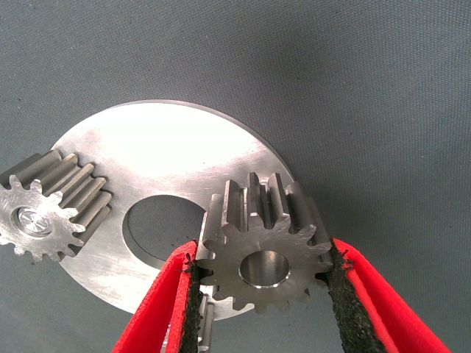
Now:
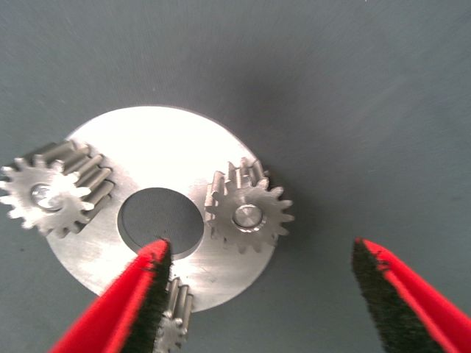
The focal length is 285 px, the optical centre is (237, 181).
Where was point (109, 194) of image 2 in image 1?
[108, 205]
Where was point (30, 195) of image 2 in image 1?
[14, 220]
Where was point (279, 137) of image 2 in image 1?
[302, 124]
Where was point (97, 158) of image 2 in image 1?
[87, 167]
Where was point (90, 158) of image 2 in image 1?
[81, 168]
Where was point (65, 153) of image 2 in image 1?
[50, 165]
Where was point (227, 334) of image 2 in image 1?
[256, 338]
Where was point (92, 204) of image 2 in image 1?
[84, 225]
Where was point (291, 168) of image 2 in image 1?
[319, 160]
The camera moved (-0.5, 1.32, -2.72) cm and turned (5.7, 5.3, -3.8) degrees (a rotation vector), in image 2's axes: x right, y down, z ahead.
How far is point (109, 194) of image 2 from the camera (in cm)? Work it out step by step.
Same point in image 1: (108, 205)
Lens distortion: small
Corrected for the turn = (108, 205) rotated by (-5.7, -5.3, 3.8) degrees = (70, 226)
Disparity in x = 70 - 109 = -39 px
Pixels from centre = 70 - 237 = -167 px
Depth = (focal length × move right - pixels from centre × move ahead) / disparity = (285 × (-0.5) - (-167) × (-2.72)) / (-39) = (-142.5 - 454.24) / (-39) = -596.74 / (-39) = 15.3 cm
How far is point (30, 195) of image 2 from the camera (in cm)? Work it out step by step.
Same point in image 1: (14, 220)
Lens distortion: small
Corrected for the turn = (14, 220) rotated by (-5.7, -5.3, 3.8) degrees = (-40, 236)
Disparity in x = -40 - 30 = -70 px
Pixels from centre = -40 - 237 = -277 px
Depth = (focal length × move right - pixels from centre × move ahead) / disparity = (285 × (-0.5) - (-277) × (-2.72)) / (-70) = (-142.5 - 753.44) / (-70) = -895.94 / (-70) = 12.8 cm
